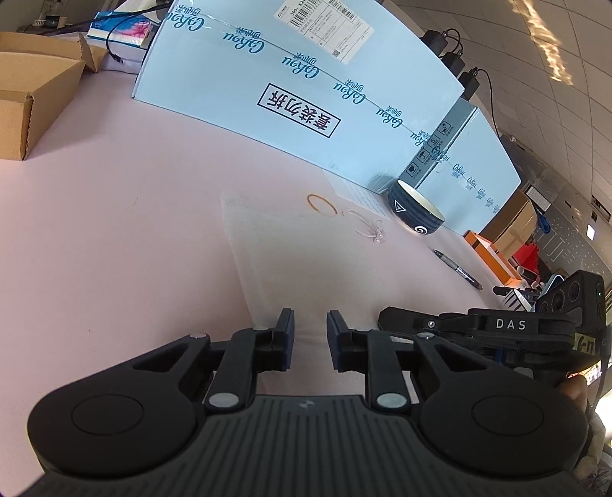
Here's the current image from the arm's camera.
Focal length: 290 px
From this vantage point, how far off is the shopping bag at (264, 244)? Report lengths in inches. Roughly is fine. approximately 9 inches
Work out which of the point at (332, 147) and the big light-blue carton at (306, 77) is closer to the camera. the big light-blue carton at (306, 77)
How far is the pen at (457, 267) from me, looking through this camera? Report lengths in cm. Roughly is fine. approximately 47 centimetres
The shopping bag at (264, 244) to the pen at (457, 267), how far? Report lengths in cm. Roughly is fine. approximately 39 centimetres
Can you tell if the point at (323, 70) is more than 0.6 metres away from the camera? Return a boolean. false
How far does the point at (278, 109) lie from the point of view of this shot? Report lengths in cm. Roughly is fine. approximately 38 centimetres
